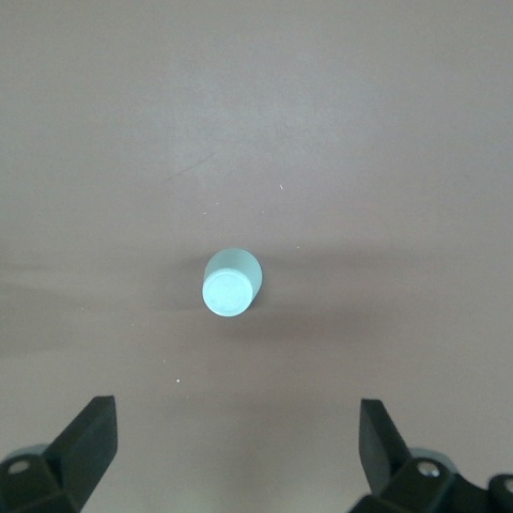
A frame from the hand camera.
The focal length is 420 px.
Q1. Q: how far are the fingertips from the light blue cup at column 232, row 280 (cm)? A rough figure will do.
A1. 30 centimeters

